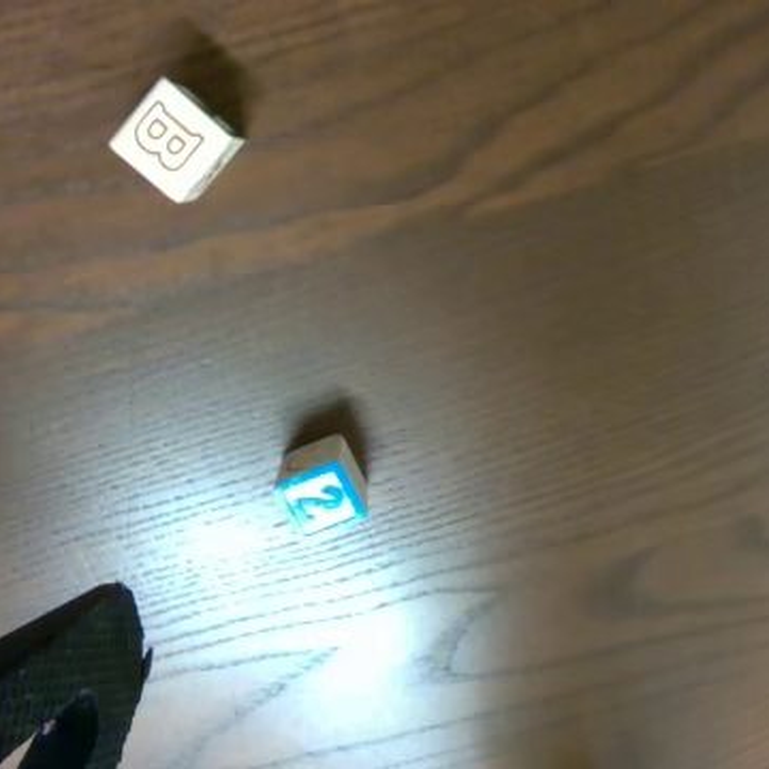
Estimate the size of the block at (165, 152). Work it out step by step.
Physical size ~ 3.2 cm
Edges: (145, 178), (204, 107)
Size in pixels = sqrt((204 - 145)**2 + (178 - 107)**2) = 92 px
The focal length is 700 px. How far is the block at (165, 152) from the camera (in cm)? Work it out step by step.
Depth = focal length * physical size / size in pixels = 700 * 3.2 / 92 = 24.3 cm
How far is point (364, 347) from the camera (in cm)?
29.7
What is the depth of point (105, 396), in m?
0.29
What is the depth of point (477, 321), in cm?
30.0
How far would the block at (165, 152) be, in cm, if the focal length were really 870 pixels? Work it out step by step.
Depth = focal length * physical size / size in pixels = 870 * 3.2 / 92 = 30.3 cm
